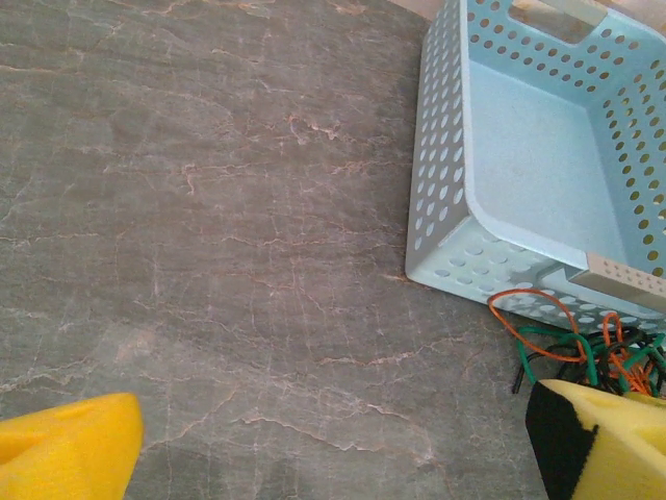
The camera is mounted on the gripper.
How far apart are the spot at pixel x=589, y=436 and the spot at pixel x=122, y=218 in real space, point to point?
about 225 mm
I'm checking: the spot at pixel x=367, y=186 further than 600 mm from the camera? Reply YES or NO.
NO
The spot at pixel x=589, y=436 further away than the spot at pixel x=309, y=49? Reply YES or NO.
NO
How much is the distance from the spot at pixel x=571, y=485 to the spot at pixel x=309, y=49?
about 343 mm
Depth reading at the spot at pixel x=303, y=155?
about 282 mm
In this photo, does the spot at pixel x=478, y=302 lie less than 400 mm from the point the shot was taken from? Reply YES or NO.
YES
Tell me the distance between the spot at pixel x=303, y=155 and the spot at pixel x=367, y=186.
about 50 mm
I'm trying to tell which is farther from the camera, the spot at pixel x=571, y=485 or the spot at pixel x=122, y=218.
the spot at pixel x=122, y=218
